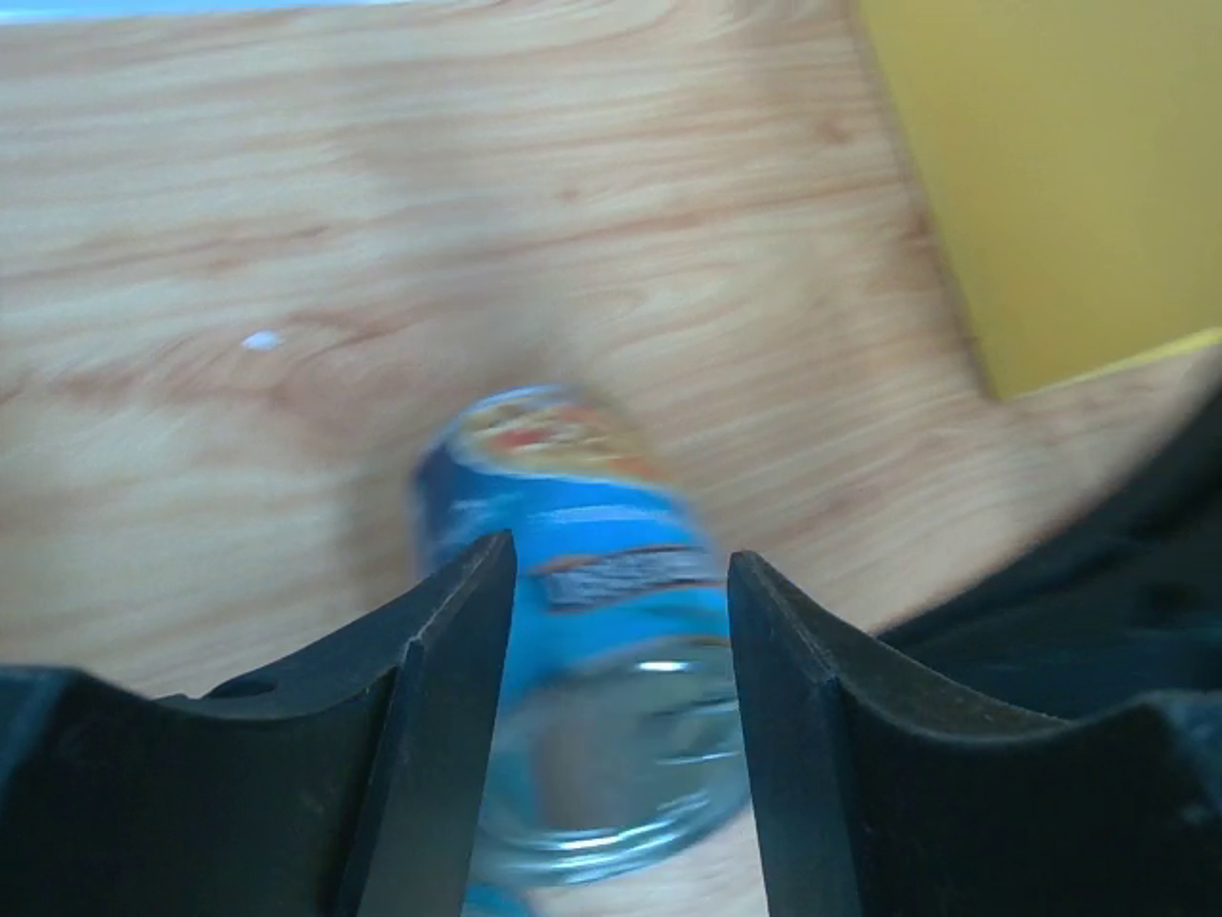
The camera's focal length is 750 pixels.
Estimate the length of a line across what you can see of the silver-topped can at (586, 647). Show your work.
Real size ≈ 13.2 cm
Edge pixels: (542, 387), (624, 869)
Apparent size = √((624 - 542)² + (869 - 387)²) = 489 px
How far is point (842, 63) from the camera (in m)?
0.38
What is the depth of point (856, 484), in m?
0.33
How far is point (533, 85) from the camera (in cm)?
32.0
